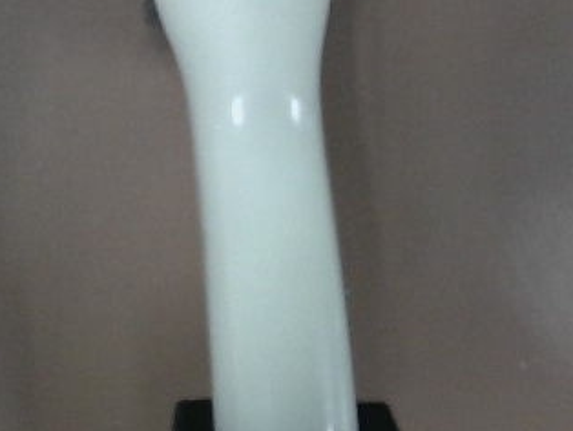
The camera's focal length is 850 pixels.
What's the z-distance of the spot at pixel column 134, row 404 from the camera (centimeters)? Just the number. 21.1
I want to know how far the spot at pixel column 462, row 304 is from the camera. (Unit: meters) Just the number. 0.225
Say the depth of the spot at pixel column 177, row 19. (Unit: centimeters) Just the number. 14.2
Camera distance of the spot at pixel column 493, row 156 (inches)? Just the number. 8.7
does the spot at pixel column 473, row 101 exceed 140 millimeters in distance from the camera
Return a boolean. true
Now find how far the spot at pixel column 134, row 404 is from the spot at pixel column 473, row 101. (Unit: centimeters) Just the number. 11.4
